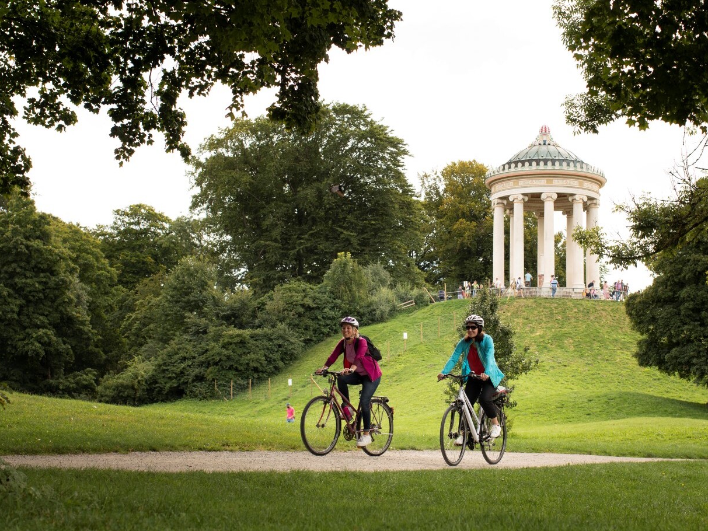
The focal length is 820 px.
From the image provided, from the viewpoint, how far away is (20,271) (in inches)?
1545

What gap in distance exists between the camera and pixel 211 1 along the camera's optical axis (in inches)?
392

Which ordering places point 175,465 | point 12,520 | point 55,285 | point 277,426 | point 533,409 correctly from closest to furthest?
point 12,520, point 175,465, point 277,426, point 533,409, point 55,285

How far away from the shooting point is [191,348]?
40.1m

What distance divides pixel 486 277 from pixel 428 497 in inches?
2270

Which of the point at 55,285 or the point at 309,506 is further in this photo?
the point at 55,285

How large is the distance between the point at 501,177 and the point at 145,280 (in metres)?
24.9

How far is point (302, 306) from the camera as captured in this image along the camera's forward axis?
4514 cm

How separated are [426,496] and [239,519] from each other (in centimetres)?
195

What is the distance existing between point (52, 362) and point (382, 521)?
37499 mm

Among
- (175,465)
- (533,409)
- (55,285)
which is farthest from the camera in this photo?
(55,285)

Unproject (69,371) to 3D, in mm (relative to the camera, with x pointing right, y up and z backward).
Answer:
(-14786, -5552, -43684)

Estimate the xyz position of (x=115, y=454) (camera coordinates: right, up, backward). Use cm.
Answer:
(-315, -251, -1107)

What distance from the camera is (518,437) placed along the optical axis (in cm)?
1872

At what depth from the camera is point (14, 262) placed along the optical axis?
3939 centimetres

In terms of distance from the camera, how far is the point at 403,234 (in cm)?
5443

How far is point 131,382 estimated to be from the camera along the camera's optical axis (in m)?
38.8

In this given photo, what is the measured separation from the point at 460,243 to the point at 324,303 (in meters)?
21.0

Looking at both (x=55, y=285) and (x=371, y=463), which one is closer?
(x=371, y=463)

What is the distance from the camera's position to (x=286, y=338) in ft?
138

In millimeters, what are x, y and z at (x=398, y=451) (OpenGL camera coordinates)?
(686, -2830, -12505)

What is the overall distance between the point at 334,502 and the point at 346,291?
39.9m

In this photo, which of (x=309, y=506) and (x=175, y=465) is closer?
(x=309, y=506)
